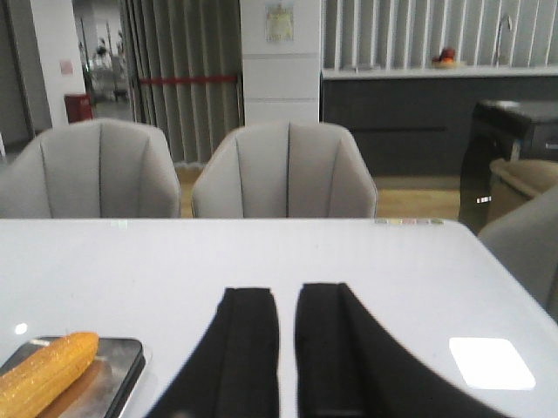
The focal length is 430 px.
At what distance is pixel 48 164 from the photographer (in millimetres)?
1175

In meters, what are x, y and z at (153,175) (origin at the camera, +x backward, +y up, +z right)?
(-1.138, 0.062, -0.327)

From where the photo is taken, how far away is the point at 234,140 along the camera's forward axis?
118.2cm

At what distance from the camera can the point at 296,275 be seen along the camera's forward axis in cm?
68.1

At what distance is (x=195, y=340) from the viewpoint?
536 mm

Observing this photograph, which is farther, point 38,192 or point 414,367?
point 38,192

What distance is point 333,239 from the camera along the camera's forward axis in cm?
80.2

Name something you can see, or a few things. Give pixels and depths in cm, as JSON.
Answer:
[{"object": "scale", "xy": [119, 362], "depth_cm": 44.7}]

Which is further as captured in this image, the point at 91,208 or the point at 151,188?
the point at 91,208

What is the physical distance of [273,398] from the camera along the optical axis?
0.079m

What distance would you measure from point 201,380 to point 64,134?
1.270 meters

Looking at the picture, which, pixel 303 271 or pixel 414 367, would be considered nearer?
pixel 414 367

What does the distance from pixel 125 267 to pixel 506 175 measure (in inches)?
53.16

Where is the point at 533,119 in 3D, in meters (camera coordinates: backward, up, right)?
(-1.568, 0.287, 0.929)

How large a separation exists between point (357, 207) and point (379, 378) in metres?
1.005

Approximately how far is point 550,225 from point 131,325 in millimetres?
683

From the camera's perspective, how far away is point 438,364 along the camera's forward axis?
1.606ft

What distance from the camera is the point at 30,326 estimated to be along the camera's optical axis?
57.4cm
